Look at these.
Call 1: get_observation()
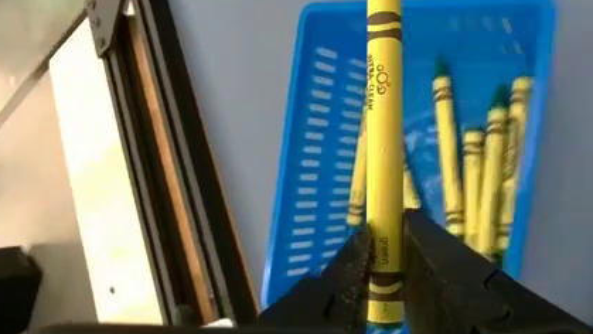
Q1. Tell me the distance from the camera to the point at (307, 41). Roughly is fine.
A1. Seen from the camera, the point at (307, 41) lies at a depth of 22 cm.

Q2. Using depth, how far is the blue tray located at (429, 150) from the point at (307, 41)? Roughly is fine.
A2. Straight-line distance, the blue tray located at (429, 150) to the point at (307, 41): 8 cm.

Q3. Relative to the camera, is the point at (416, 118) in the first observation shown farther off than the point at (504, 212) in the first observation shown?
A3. Yep

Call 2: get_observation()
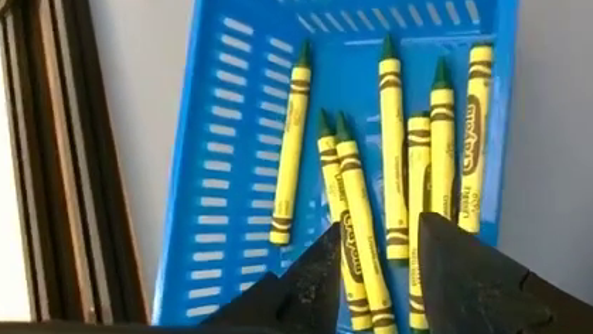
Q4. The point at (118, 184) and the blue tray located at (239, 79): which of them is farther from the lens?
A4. Out of the point at (118, 184) and the blue tray located at (239, 79), the one further from the camera is the point at (118, 184).

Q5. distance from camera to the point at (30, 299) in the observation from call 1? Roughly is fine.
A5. The estimated depth of the point at (30, 299) in the observation from call 1 from the camera is 259 cm.

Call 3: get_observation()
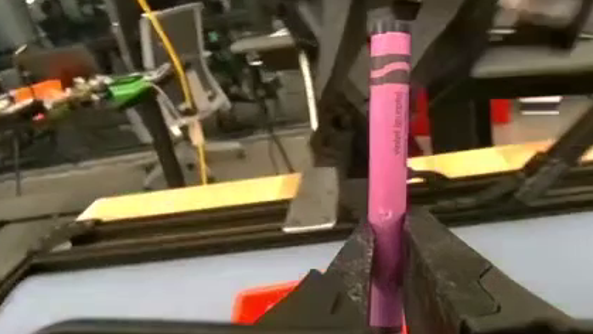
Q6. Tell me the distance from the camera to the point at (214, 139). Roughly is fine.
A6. The depth of the point at (214, 139) is 334 cm.

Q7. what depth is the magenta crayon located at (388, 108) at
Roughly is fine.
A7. In this image, the depth of the magenta crayon located at (388, 108) is roughly 10 cm.

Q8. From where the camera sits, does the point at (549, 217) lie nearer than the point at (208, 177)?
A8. Yep

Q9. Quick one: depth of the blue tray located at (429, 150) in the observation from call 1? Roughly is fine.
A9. The depth at the blue tray located at (429, 150) in the observation from call 1 is 24 cm.

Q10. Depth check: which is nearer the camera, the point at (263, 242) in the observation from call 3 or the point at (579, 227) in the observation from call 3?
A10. Of the point at (263, 242) in the observation from call 3 and the point at (579, 227) in the observation from call 3, the one in front from the camera's view is the point at (579, 227) in the observation from call 3.

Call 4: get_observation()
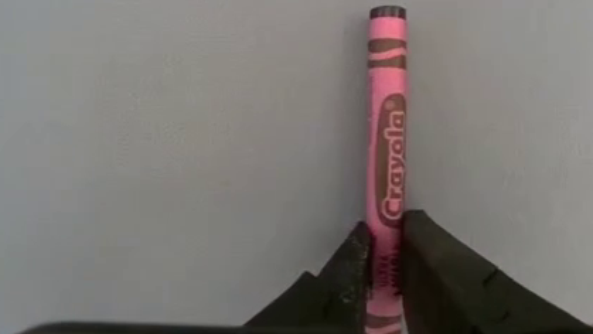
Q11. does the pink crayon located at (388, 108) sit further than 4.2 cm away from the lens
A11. Yep

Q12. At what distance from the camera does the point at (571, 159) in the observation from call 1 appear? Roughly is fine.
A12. The depth of the point at (571, 159) in the observation from call 1 is 20 cm.

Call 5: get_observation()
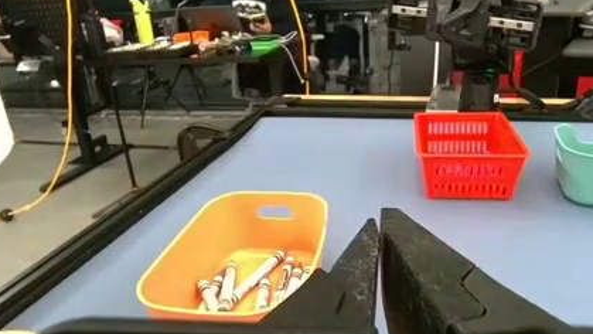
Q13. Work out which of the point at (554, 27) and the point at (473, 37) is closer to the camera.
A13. Of the point at (554, 27) and the point at (473, 37), the camera is closer to the point at (473, 37).

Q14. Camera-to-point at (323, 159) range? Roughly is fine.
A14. The estimated depth of the point at (323, 159) from the camera is 62 cm.

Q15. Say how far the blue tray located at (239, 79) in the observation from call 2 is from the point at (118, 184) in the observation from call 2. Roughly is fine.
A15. The blue tray located at (239, 79) in the observation from call 2 and the point at (118, 184) in the observation from call 2 sit about 13 cm from each other.

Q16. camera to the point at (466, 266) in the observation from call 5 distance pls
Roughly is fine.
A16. The estimated depth of the point at (466, 266) in the observation from call 5 from the camera is 7 cm.

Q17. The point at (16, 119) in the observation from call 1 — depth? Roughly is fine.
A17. Measured from the camera, the point at (16, 119) in the observation from call 1 is 267 cm away.

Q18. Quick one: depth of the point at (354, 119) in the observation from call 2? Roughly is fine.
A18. The picture puts the point at (354, 119) in the observation from call 2 at a depth of 19 cm.

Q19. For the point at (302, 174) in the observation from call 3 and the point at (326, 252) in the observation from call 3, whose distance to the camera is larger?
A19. When the point at (302, 174) in the observation from call 3 and the point at (326, 252) in the observation from call 3 are compared by camera distance, the farther is the point at (302, 174) in the observation from call 3.

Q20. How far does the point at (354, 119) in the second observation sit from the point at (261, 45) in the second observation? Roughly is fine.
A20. The distance from the point at (261, 45) in the second observation to the point at (354, 119) in the second observation is 5 cm.

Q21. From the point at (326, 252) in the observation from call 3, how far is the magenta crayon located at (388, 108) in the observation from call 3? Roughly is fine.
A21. Going straight from the point at (326, 252) in the observation from call 3 to the magenta crayon located at (388, 108) in the observation from call 3 covers 35 cm.

